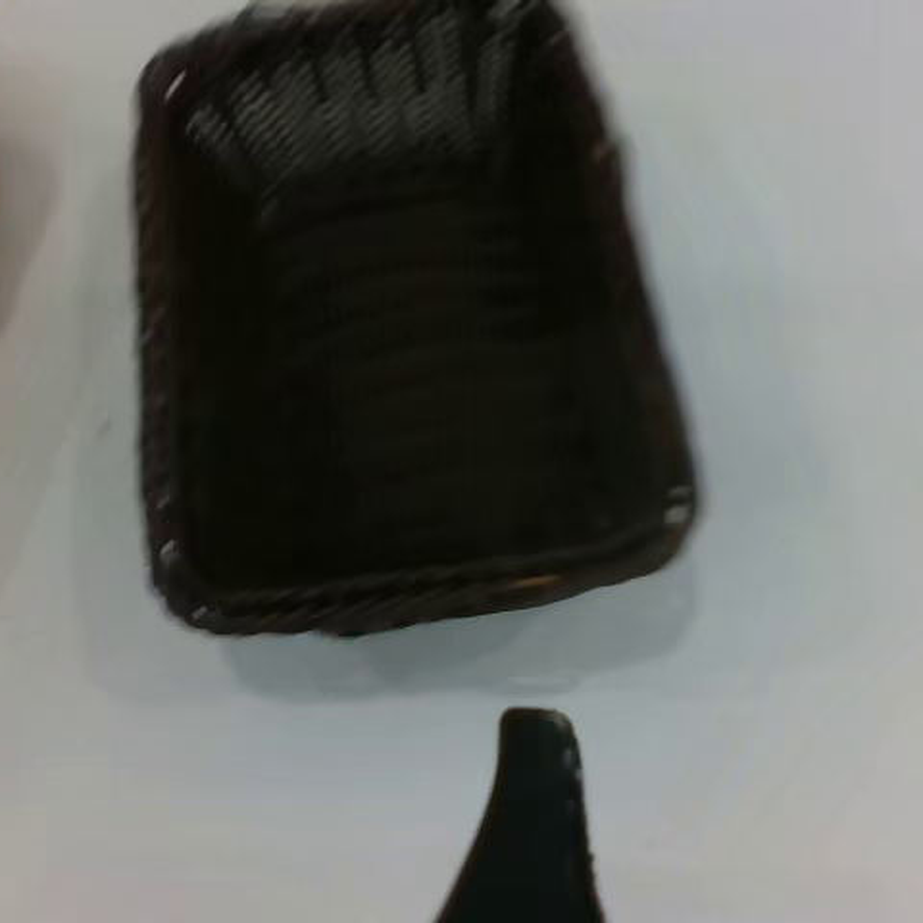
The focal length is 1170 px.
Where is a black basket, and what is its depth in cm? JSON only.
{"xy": [412, 414], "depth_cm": 56.1}
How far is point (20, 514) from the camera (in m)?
0.57
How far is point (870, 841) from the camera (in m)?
0.47
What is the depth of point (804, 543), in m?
0.52
